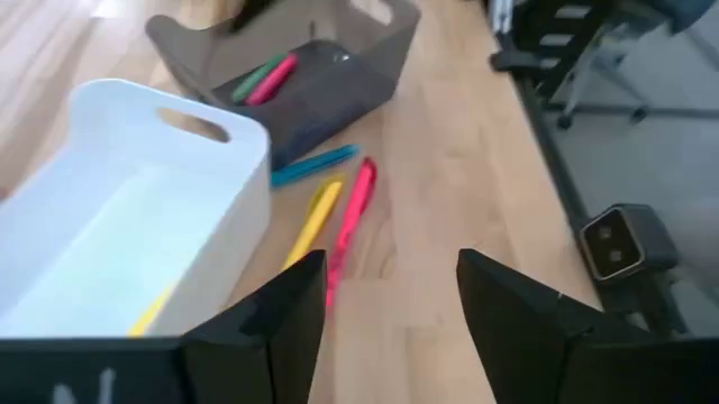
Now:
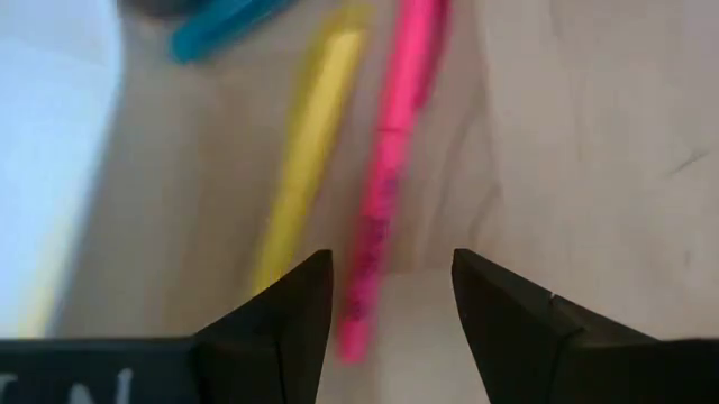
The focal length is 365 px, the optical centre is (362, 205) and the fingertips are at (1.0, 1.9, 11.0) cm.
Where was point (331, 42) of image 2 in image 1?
[330, 185]
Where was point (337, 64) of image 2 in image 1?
[332, 191]
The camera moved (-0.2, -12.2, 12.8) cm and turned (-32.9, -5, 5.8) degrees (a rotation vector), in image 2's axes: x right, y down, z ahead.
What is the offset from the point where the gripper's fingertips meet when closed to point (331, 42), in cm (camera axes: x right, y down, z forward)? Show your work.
Match in image 1: (330, 185)
Lens distortion: small
Without the rotation = (330, 185) rotated by (32.9, 5, -5.8) degrees = (344, -57)
Shift in y = -57 - 42 = -99 px
Pixels from centre = -57 - 205 = -262 px
Depth = (focal length * move down - pixels from centre * move ahead) / shift = (365 * (-12.2) - (-262) * 12.8) / (-99) = (-4453 - (-3353.6)) / (-99) = -1099.4 / (-99) = 11.1 cm
Right of the camera = (x - centre x) * depth / focal length = (331 - 362) * 11.1 / 365 = -0.9 cm
Down from the camera = (y - centre y) * depth / focal length = (42 - 205) * 11.1 / 365 = -5.0 cm
From the fingertips = (right, down, depth) - fingertips = (-0.9, -5.0, 11.1) - (1.0, 1.9, 11.0) = (-1.9, -6.9, 0.1) cm
Would the fingertips close on that exact spot? no
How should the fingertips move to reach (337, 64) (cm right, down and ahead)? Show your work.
Match in image 1: (332, 191)
Lens distortion: small
Without the rotation = (332, 191) rotated by (32.9, 5, -5.8) degrees = (348, -48)
Shift in y = -48 - 64 = -112 px
Pixels from centre = -48 - 205 = -253 px
Depth = (focal length * move down - pixels from centre * move ahead) / shift = (365 * (-12.2) - (-253) * 12.8) / (-112) = (-4453 - (-3238.4)) / (-112) = -1214.6 / (-112) = 10.8 cm
Right of the camera = (x - centre x) * depth / focal length = (337 - 362) * 10.8 / 365 = -0.7 cm
Down from the camera = (y - centre y) * depth / focal length = (64 - 205) * 10.8 / 365 = -4.2 cm
From the fingertips = (right, down, depth) - fingertips = (-0.7, -4.2, 10.8) - (1.0, 1.9, 11.0) = (-1.7, -6.1, -0.2) cm
Would the fingertips close on that exact spot? no
